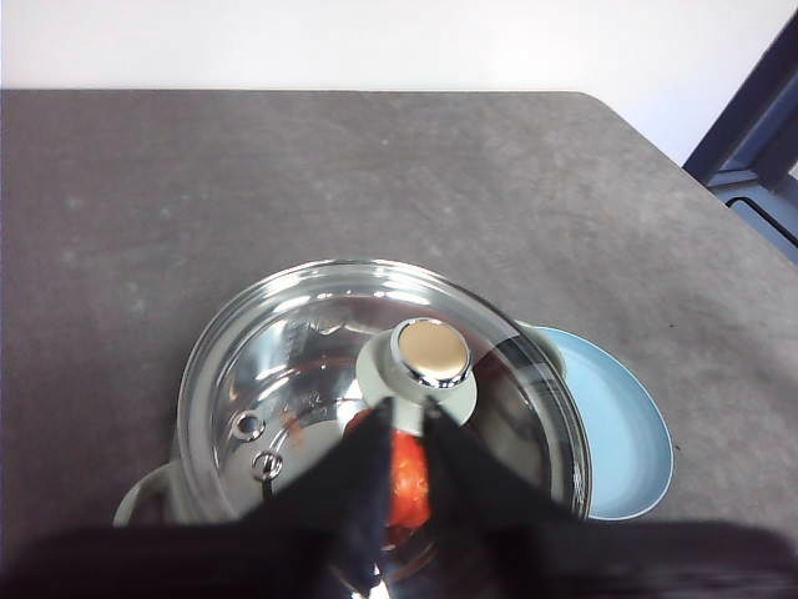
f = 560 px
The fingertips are 0.298 m off the table.
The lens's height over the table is 0.407 m.
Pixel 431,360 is 0.194 m above the table.
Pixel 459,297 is 0.138 m above the table.
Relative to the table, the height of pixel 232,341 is 0.140 m.
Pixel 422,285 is 0.137 m above the table.
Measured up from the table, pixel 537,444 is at 0.119 m.
